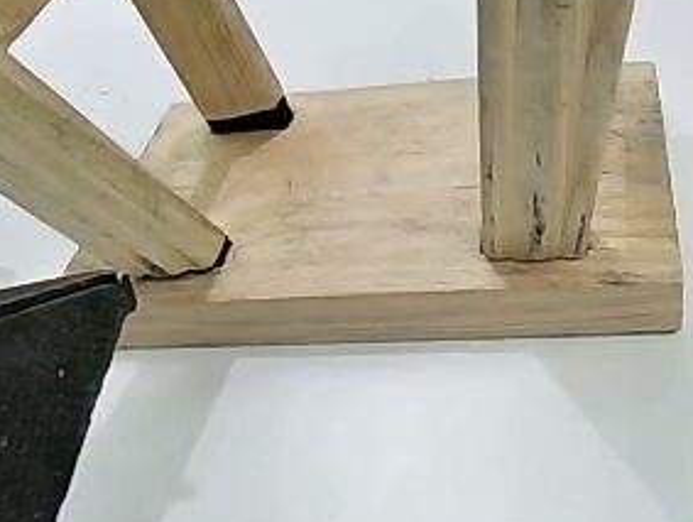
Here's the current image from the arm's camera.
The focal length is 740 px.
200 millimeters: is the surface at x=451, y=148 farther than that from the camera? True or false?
True.
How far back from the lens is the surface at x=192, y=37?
Roughly 32.4 centimeters.
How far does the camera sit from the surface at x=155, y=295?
Roughly 29.3 centimeters.
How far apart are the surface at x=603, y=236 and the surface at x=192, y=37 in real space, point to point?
Roughly 18.8 centimeters.
